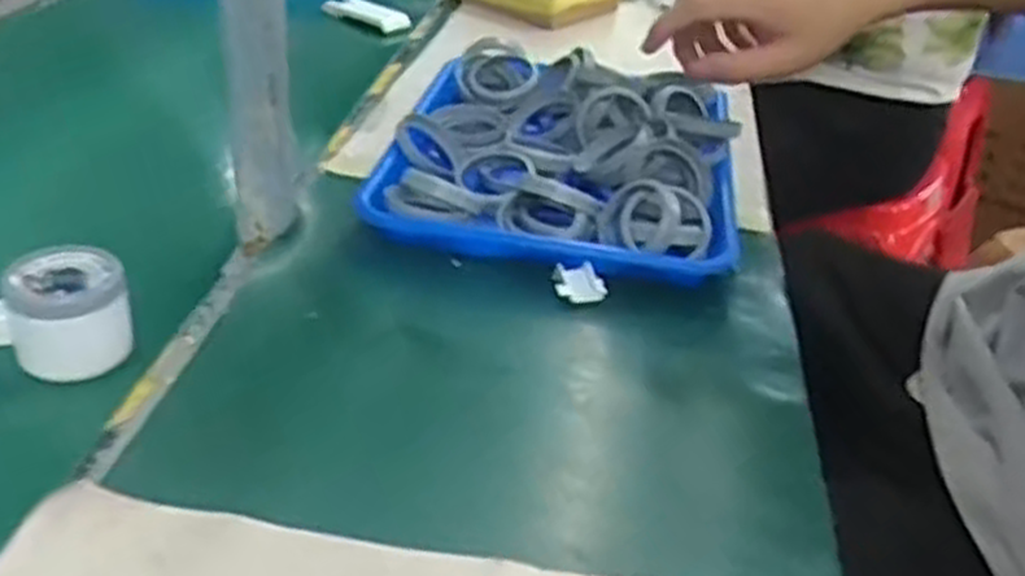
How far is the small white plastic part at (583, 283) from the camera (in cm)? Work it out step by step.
Opposite edges: (553, 286), (606, 286)
Real size ≈ 3.3 cm
Size in the image = 606 - 553 = 53 px
Focal length ≈ 1000 px
Depth = focal length · real size / size in the image = 1000 · 3.3 / 53 = 62.3 cm
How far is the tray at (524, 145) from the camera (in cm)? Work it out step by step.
Opposite edges: (357, 192), (738, 239)
Real size ≈ 28.8 cm
Size in the image = √((738 - 357)² + (239 - 192)²) = 384 px
Depth = focal length · real size / size in the image = 1000 · 28.8 / 384 = 75.0 cm
